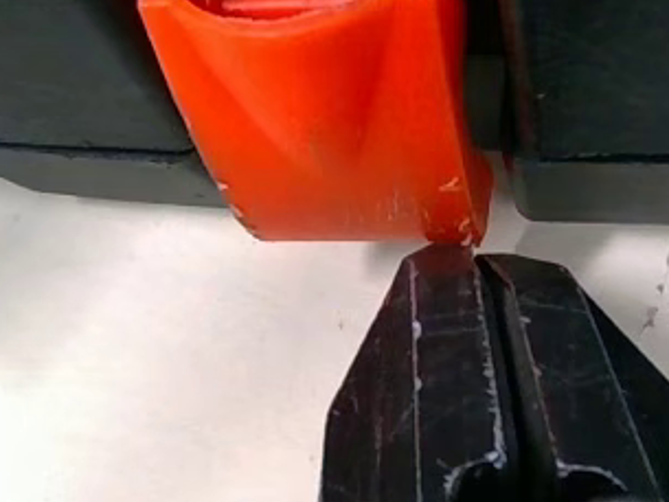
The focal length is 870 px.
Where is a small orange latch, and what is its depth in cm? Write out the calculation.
Position in the image: (319, 93)
Opposite edges: (179, 103), (461, 81)
Apparent span = √((461 − 179)² + (103 − 81)²) = 283 px
Real span ≈ 2.7 cm
Depth = focal length × real span ÷ apparent span = 870 × 2.7 ÷ 283 = 8.3 cm
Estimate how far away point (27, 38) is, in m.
0.079
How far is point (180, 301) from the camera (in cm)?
11.9
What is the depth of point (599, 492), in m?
0.064
